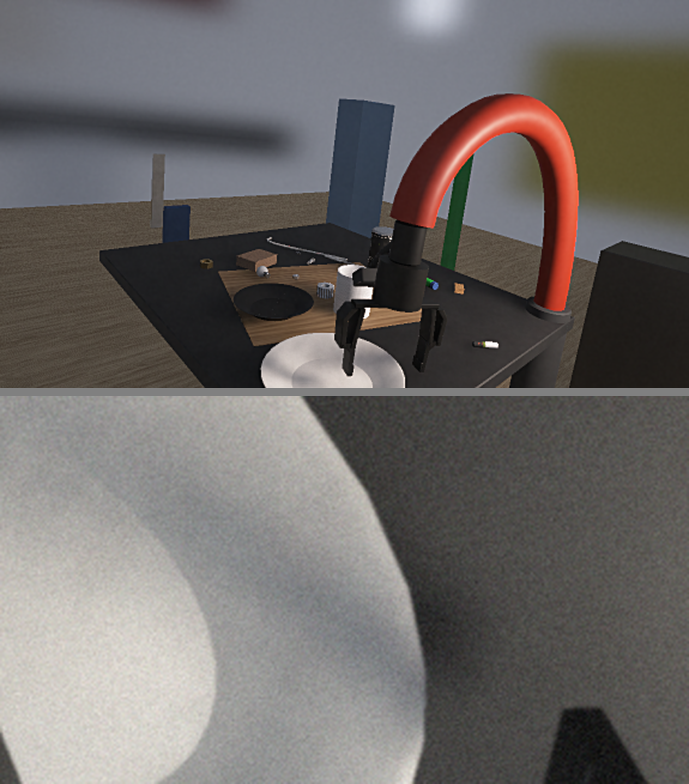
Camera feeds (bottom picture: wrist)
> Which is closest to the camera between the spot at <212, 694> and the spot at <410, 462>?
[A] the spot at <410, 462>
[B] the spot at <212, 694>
[A] the spot at <410, 462>
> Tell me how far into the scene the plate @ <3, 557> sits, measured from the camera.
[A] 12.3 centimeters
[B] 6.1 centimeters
[A] 12.3 centimeters
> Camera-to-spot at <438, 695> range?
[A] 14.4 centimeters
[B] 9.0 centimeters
[A] 14.4 centimeters
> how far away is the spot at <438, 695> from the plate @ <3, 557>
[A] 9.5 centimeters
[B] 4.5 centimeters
[A] 9.5 centimeters
